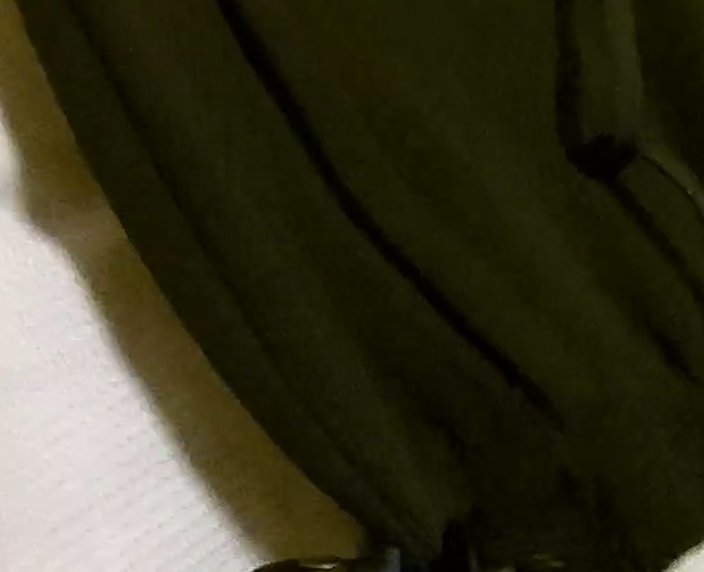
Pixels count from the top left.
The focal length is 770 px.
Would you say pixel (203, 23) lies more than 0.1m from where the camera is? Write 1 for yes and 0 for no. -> 1
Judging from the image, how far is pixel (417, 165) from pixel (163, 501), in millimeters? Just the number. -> 88
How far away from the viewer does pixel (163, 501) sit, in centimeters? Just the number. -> 14.0
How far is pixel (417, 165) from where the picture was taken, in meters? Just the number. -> 0.166
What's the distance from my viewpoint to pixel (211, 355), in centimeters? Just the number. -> 13.8
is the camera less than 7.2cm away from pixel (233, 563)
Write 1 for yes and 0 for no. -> 0
